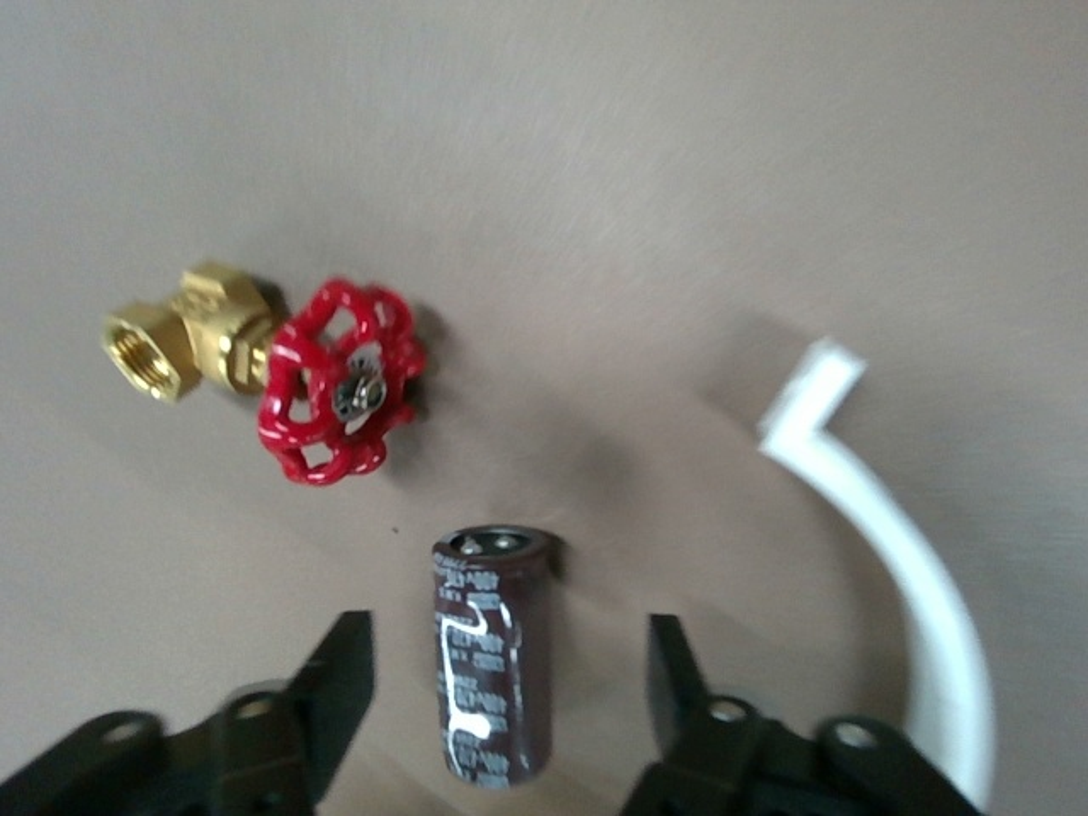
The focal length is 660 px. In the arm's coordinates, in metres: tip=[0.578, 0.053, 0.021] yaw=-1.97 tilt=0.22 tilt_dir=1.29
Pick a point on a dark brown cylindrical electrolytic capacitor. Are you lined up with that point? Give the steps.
Dark brown cylindrical electrolytic capacitor: at (492, 660)
Where the gripper would land: (508, 664)
Error right in the picture ≈ -0.003 m
Error up in the picture ≈ 0.003 m
Picture right, in the arm's axes = (cos(yaw), sin(yaw)) = (cos(-1.97), sin(-1.97)) = (-0.389, -0.921)
Picture up, in the arm's axes = (-sin(yaw), cos(yaw)) = (0.921, -0.389)
Move = error right × picture right + error up × picture up = -0.003 × (-0.389, -0.921) + 0.003 × (0.921, -0.389) = (0.004, 0.002) m
New position = tip + move = (0.578, 0.053) + (0.004, 0.002) = (0.582, 0.055) m
Length of the move = √(0.004² + 0.002²) = 0.004 m
Lined up (within 0.02 m)? 0.004 < 0.02, so yes
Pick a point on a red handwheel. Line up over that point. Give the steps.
Red handwheel: at (337, 383)
Where the gripper would land: (508, 664)
Error right in the picture ≈ -0.033 m
Error up in the picture ≈ 0.072 m
Picture right, in the arm's axes = (cos(yaw), sin(yaw)) = (cos(-1.97), sin(-1.97)) = (-0.389, -0.921)
Picture up, in the arm's axes = (-sin(yaw), cos(yaw)) = (0.921, -0.389)
Move = error right × picture right + error up × picture up = -0.033 × (-0.389, -0.921) + 0.072 × (0.921, -0.389) = (0.079, 0.002) m
New position = tip + move = (0.578, 0.053) + (0.079, 0.002) = (0.657, 0.055) m
Length of the move = √(0.079² + 0.002²) = 0.079 m
Lined up before the move (within 0.02 m)? 0.079 ≥ 0.02, so no
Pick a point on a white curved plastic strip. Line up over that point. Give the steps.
White curved plastic strip: at (918, 587)
Where the gripper would land: (508, 664)
Error right in the picture ≈ 0.093 m
Error up in the picture ≈ 0.027 m
Picture right, in the arm's axes = (cos(yaw), sin(yaw)) = (cos(-1.97), sin(-1.97)) = (-0.389, -0.921)
Picture up, in the arm's axes = (-sin(yaw), cos(yaw)) = (0.921, -0.389)
Move = error right × picture right + error up × picture up = 0.093 × (-0.389, -0.921) + 0.027 × (0.921, -0.389) = (-0.011, -0.096) m
New position = tip + move = (0.578, 0.053) + (-0.011, -0.096) = (0.567, -0.043) m
Length of the move = √((-0.011)² + (-0.096)²) = 0.097 m
Lined up before the move (within 0.02 m)? 0.097 ≥ 0.02, so no
